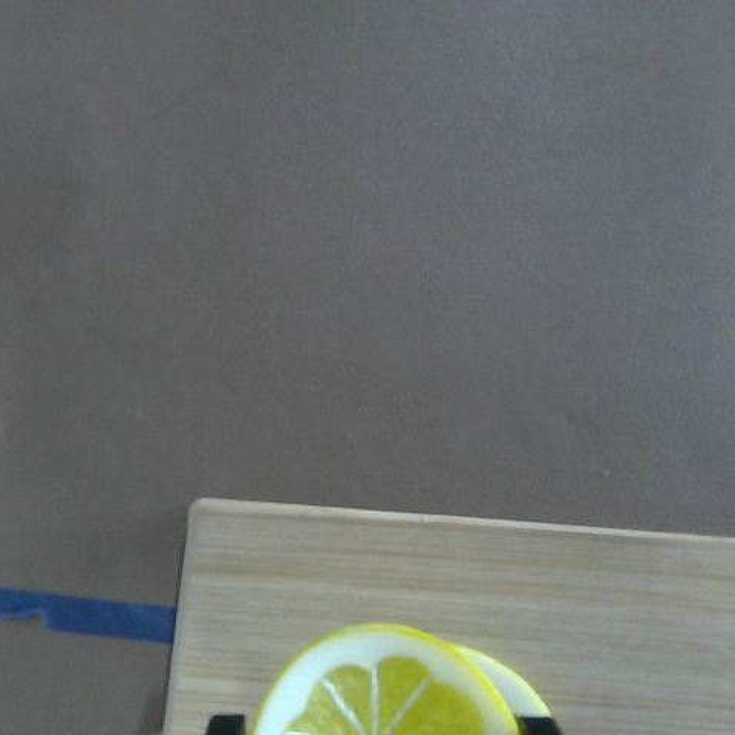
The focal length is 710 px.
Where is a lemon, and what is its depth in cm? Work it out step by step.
Location: (369, 680)
Edges: (277, 679), (487, 679)
Size in pixels = 487 - 277 = 210 px
Actual size ≈ 4.0 cm
Distance from the camera = focal length · actual size / size in pixels = 710 · 4.0 / 210 = 13.5 cm
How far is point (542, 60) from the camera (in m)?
0.24
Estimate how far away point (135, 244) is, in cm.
23.4
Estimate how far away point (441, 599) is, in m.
0.19
